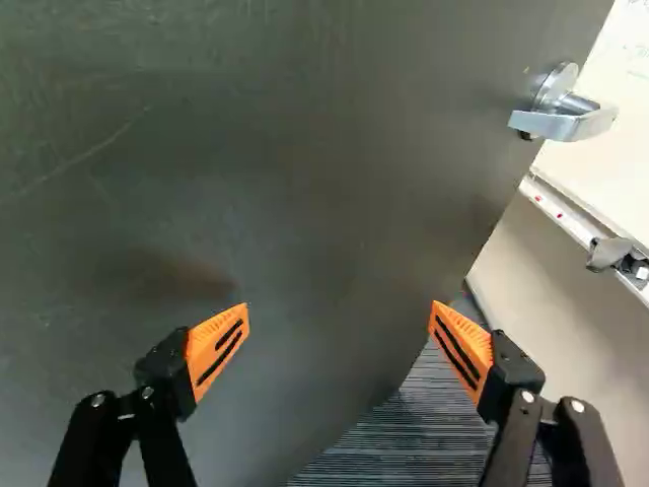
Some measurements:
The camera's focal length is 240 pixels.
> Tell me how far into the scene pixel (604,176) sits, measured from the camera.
64.2cm.
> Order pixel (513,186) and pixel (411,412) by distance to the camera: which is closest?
Pixel (513,186).
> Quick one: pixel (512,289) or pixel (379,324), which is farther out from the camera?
Pixel (512,289).
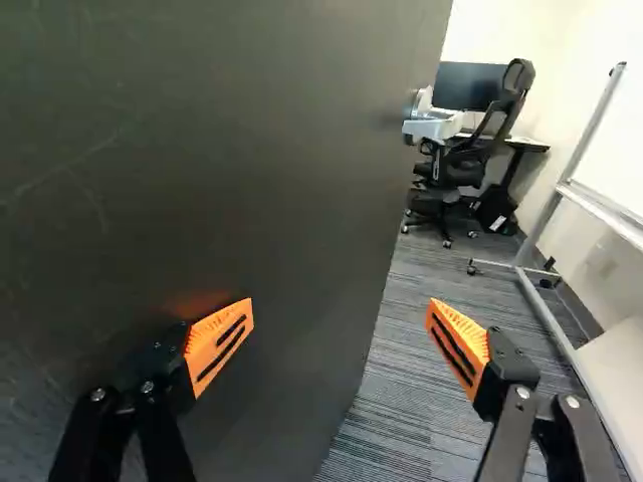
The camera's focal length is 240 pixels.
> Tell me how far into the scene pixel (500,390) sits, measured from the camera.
10.6cm.
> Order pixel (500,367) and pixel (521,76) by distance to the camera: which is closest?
Pixel (500,367).
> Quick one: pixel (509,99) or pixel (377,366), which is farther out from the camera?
Pixel (509,99).
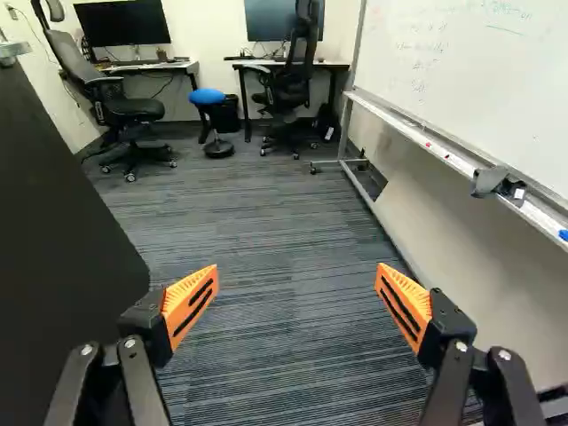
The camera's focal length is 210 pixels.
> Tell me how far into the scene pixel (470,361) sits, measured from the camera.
9.5cm.
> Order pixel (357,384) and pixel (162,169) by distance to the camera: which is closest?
Pixel (357,384).
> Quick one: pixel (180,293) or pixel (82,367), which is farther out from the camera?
Pixel (180,293).
